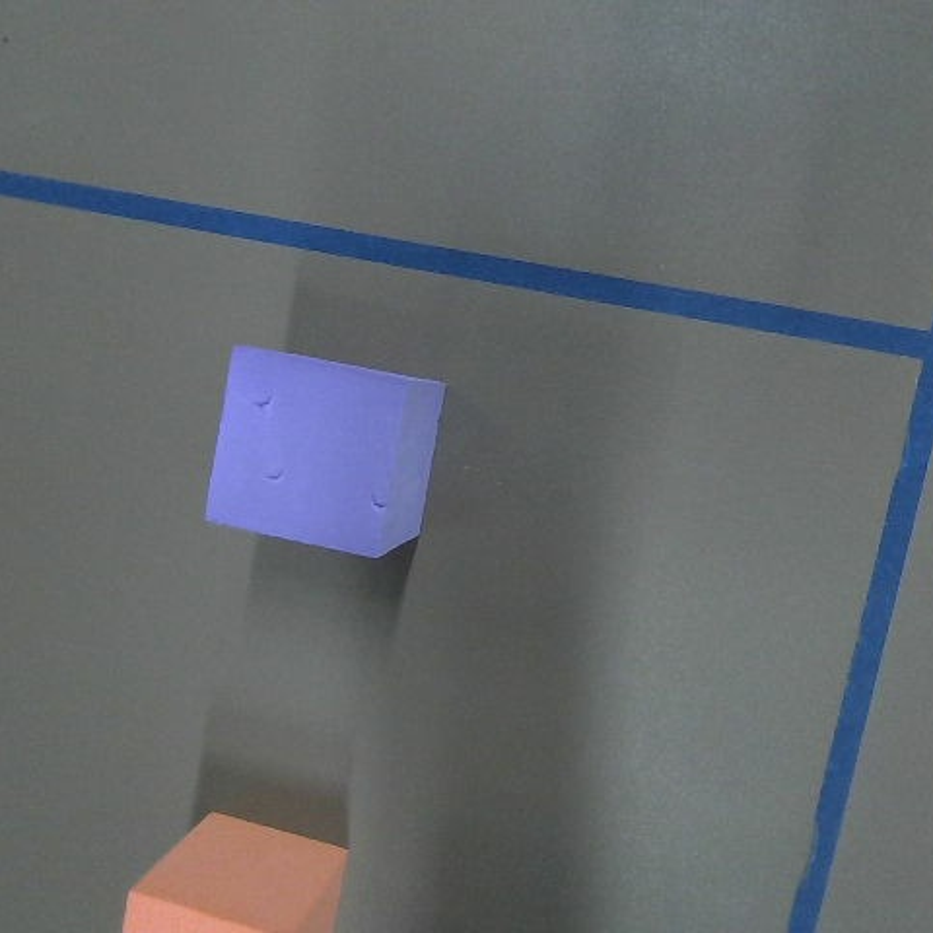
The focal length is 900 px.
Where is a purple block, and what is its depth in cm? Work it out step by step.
Pixel: (325, 448)
Edge pixels: (308, 543), (339, 363)
Apparent span = √((339 − 308)² + (543 − 363)²) = 183 px
Real span ≈ 6.0 cm
Distance from the camera = focal length × real span / apparent span = 900 × 6.0 / 183 = 29.5 cm
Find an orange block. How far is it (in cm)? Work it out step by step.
Pixel: (238, 875)
Edge pixels: (150, 872), (343, 872)
Apparent span = 343 − 150 = 193 px
Real span ≈ 7.1 cm
Distance from the camera = focal length × real span / apparent span = 900 × 7.1 / 193 = 33.1 cm
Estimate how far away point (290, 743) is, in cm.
36.7
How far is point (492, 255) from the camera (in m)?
0.343
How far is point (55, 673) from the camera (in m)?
0.381
